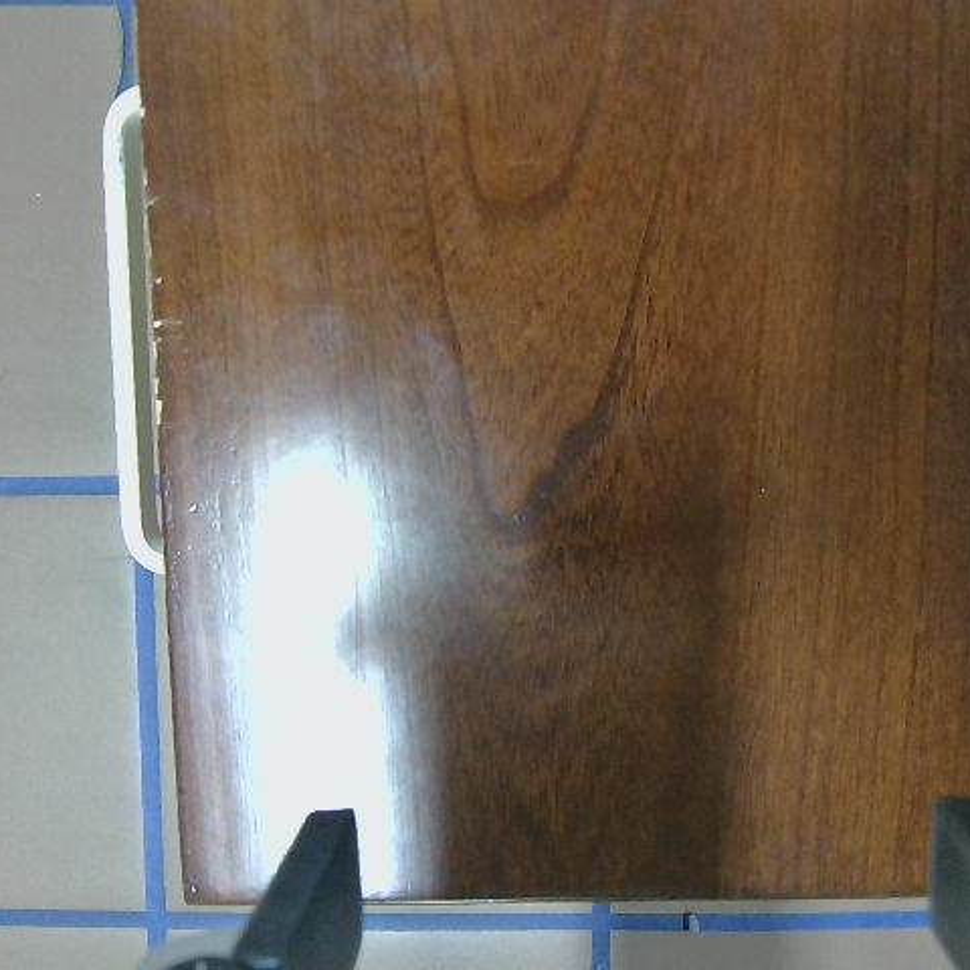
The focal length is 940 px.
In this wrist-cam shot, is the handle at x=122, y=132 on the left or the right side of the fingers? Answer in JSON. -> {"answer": "left"}
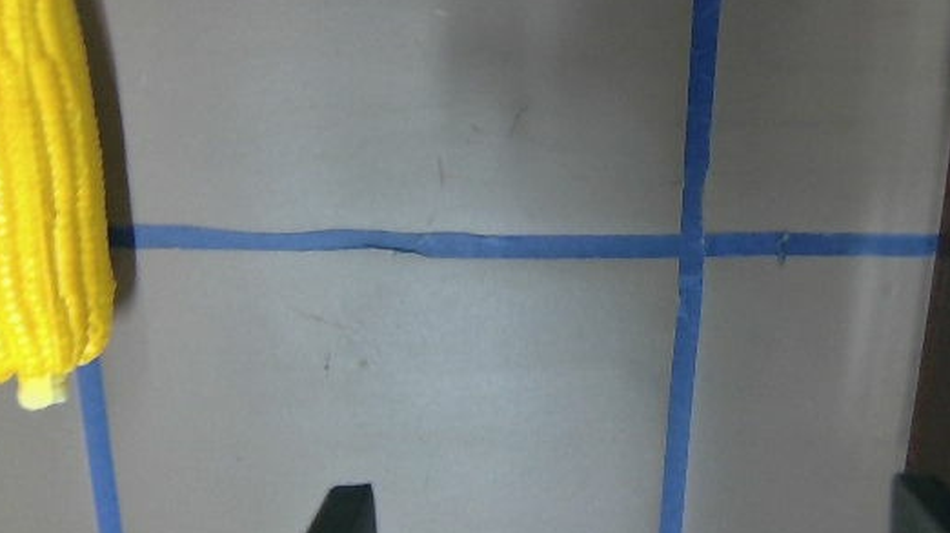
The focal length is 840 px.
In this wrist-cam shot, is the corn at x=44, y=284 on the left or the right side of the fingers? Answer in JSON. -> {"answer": "left"}
